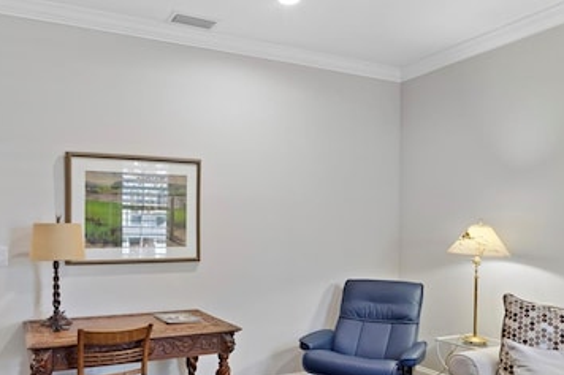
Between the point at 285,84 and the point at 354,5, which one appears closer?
the point at 354,5

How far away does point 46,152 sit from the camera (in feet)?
11.3

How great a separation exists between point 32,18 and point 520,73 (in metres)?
3.36

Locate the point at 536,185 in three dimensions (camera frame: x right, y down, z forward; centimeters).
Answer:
(174, 0, 383)

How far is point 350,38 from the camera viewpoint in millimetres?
4227

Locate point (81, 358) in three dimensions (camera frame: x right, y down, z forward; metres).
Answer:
(-1.05, 0.90, 2.66)

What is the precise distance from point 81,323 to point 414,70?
11.4 ft

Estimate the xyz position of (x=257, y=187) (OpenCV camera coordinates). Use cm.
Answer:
(-20, 1, 424)

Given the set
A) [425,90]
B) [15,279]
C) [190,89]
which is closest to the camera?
[15,279]

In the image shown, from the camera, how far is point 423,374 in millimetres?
4523

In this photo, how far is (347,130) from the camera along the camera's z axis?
4730 mm

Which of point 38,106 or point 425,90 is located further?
point 425,90

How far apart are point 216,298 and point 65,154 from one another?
4.96 ft

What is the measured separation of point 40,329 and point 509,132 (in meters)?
3.48

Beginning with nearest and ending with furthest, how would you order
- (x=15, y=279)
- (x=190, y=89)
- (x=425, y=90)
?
1. (x=15, y=279)
2. (x=190, y=89)
3. (x=425, y=90)

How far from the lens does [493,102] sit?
13.7ft

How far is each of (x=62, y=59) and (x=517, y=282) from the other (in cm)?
350

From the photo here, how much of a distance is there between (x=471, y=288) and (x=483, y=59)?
1761 millimetres

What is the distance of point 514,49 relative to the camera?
406cm

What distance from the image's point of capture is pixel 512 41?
407cm

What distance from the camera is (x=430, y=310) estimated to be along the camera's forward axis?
179 inches

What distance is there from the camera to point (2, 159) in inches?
130

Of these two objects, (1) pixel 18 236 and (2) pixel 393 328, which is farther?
(2) pixel 393 328
